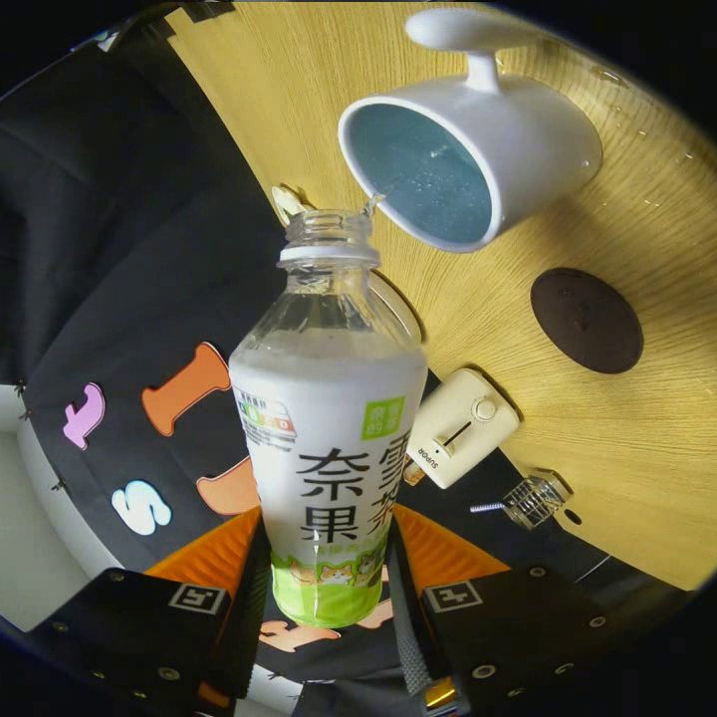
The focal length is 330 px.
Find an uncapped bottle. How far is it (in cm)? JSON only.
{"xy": [329, 419], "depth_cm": 7.9}
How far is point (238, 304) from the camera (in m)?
0.830
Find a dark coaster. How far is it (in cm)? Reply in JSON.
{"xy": [587, 319], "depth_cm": 18.1}
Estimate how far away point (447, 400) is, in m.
0.410
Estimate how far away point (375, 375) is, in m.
0.078
